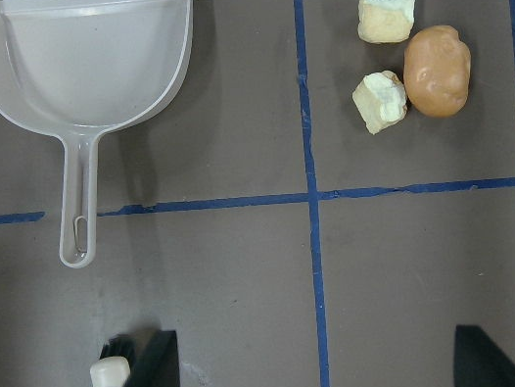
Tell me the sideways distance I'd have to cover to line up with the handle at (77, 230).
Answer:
left: 0.207 metres
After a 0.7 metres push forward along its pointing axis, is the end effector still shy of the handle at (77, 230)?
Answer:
nope
